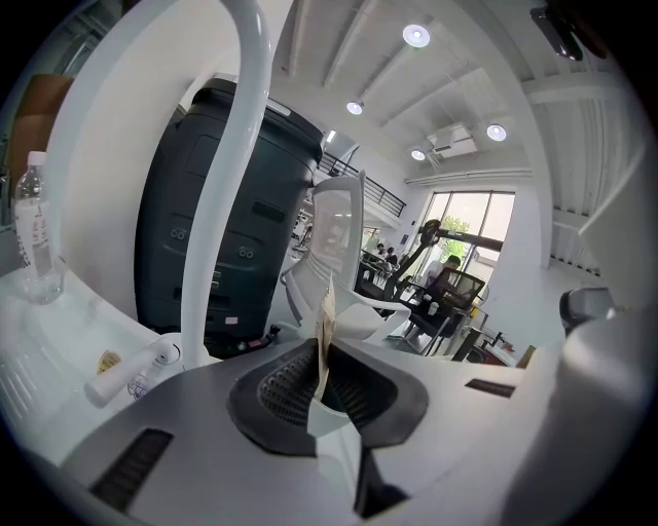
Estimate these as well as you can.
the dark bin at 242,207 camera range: 42 cm
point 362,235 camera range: 42 cm
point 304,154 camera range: 47 cm
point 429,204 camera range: 525 cm
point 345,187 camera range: 42 cm
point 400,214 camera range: 624 cm
